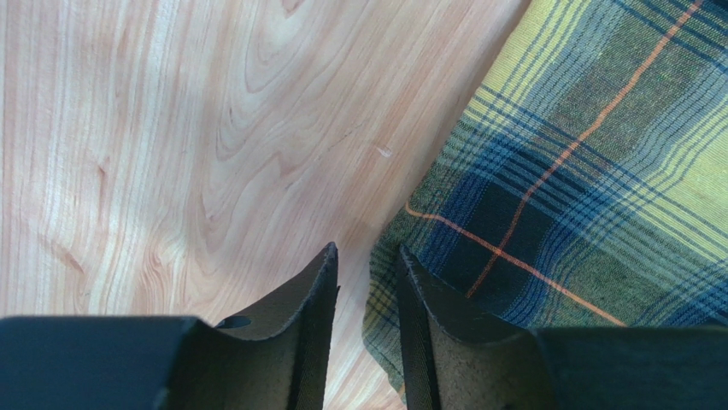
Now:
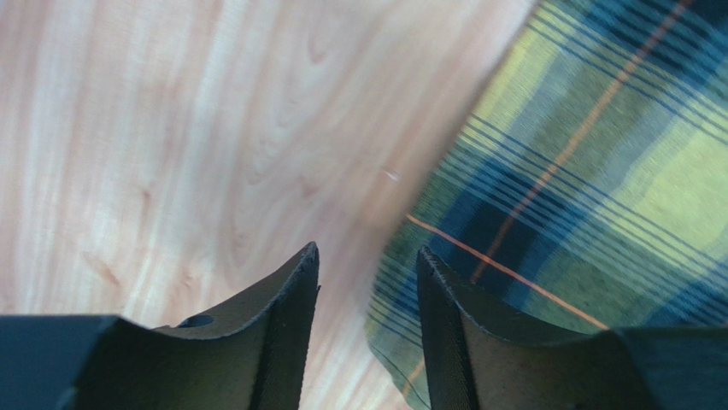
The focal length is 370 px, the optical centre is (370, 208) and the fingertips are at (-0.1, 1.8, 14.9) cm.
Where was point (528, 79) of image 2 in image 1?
[554, 37]
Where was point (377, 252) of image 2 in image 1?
[369, 240]
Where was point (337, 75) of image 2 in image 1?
[315, 28]
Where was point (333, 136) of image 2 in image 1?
[313, 104]
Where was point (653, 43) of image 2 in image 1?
out of view
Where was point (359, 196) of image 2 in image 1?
[345, 176]
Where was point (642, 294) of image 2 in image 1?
[669, 290]
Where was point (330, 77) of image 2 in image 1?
[307, 31]
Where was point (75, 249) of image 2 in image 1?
[29, 232]
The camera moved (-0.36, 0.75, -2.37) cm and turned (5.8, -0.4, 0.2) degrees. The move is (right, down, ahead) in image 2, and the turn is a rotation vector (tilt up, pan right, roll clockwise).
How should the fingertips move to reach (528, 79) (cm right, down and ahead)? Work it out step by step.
Match in image 1: (554, 37)
Lens distortion: small
With the camera's turn undone = (554, 37) rotated by (-5.8, 0.4, -0.2) degrees = (549, 79)
Parallax in x = 549 - 528 = 21 px
Pixels from centre = 549 - 370 = 179 px
Depth = (focal length × move right - pixels from centre × move ahead) / parallax = (370 × (-0.36) - 179 × (-2.37)) / 21 = (-133.2 - (-424.23)) / 21 = 291.03 / 21 = 13.9 cm
Right of the camera = (x - centre x) × depth / focal length = (528 - 370) × 13.9 / 370 = 5.9 cm
Down from the camera = (y - centre y) × depth / focal length = (79 - 208) × 13.9 / 370 = -4.8 cm
From the fingertips = (right, down, depth) - fingertips = (5.9, -4.8, 13.9) - (-0.1, 1.8, 14.9) = (6.0, -6.6, -1.0) cm
Between the fingers? no
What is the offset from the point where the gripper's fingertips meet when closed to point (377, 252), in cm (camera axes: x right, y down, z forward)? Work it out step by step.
Match in image 1: (369, 240)
Lens distortion: small
With the camera's turn undone = (369, 240) rotated by (-5.8, 0.4, -0.2) degrees = (372, 278)
Parallax in y = 278 - 252 = 26 px
Pixels from centre = 278 - 208 = 70 px
Depth = (focal length × move down - pixels from centre × move ahead) / parallax = (370 × 0.75 - 70 × (-2.37)) / 26 = (277.5 - (-165.9)) / 26 = 443.4 / 26 = 17.1 cm
Right of the camera = (x - centre x) × depth / focal length = (377 - 370) × 17.1 / 370 = 0.3 cm
Down from the camera = (y - centre y) × depth / focal length = (252 - 208) × 17.1 / 370 = 2.0 cm
From the fingertips = (right, down, depth) - fingertips = (0.3, 2.0, 17.1) - (-0.1, 1.8, 14.9) = (0.4, 0.2, 2.2) cm
Between the fingers? maybe
